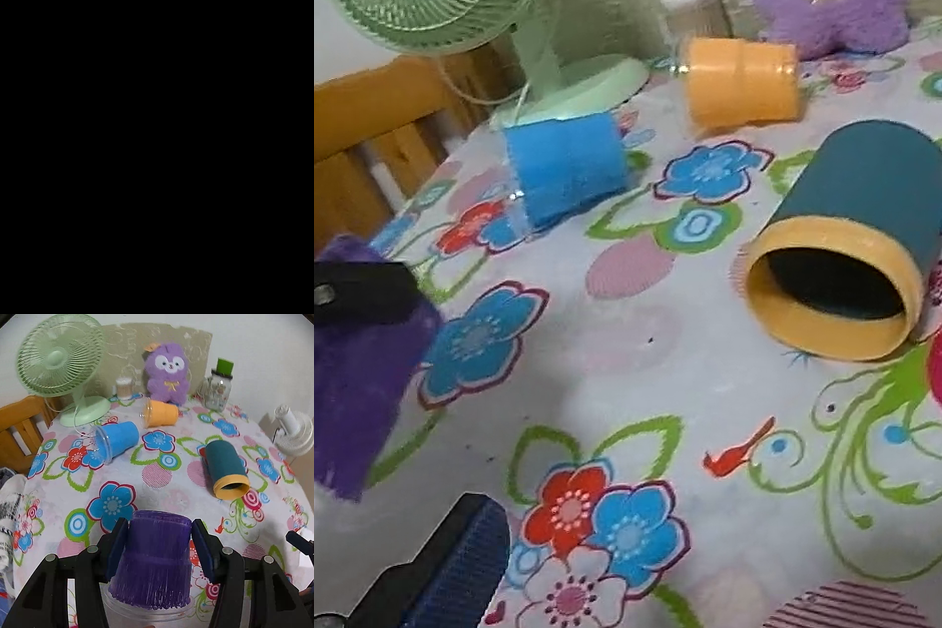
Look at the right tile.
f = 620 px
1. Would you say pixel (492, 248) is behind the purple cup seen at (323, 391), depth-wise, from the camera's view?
Yes.
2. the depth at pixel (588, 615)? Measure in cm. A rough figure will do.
About 19 cm from the camera.
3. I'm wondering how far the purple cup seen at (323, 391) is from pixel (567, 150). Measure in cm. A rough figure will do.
Estimated: 24 cm.
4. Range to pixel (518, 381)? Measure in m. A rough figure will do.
It's about 0.29 m away.
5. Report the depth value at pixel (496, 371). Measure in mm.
Roughly 308 mm.
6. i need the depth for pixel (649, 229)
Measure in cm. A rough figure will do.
About 35 cm from the camera.
